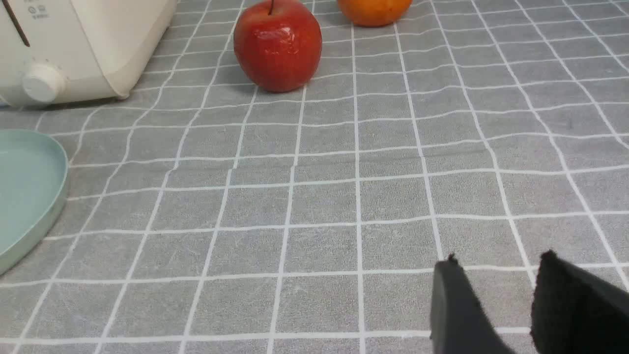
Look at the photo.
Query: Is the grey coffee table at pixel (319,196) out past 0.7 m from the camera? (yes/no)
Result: No
